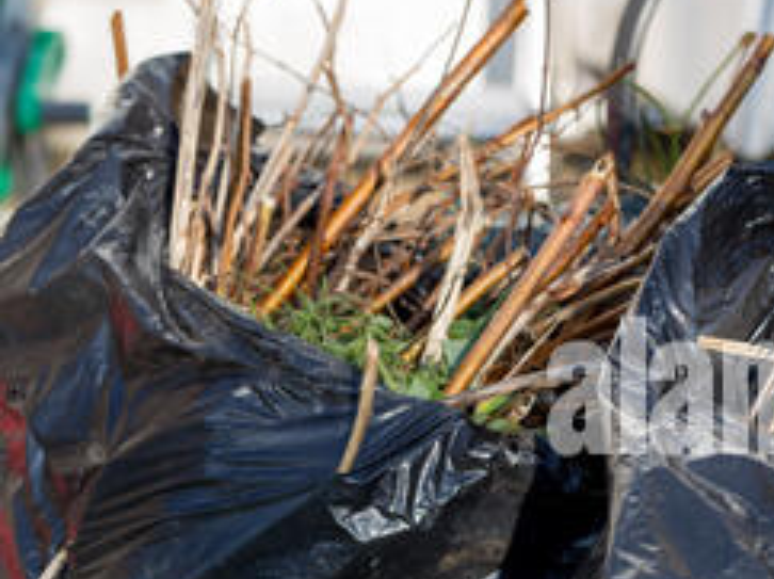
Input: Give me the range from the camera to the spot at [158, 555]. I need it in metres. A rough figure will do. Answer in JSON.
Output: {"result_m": 1.6}
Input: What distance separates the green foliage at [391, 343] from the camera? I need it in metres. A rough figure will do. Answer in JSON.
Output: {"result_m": 1.7}
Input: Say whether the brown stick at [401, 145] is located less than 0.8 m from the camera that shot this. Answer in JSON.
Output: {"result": false}
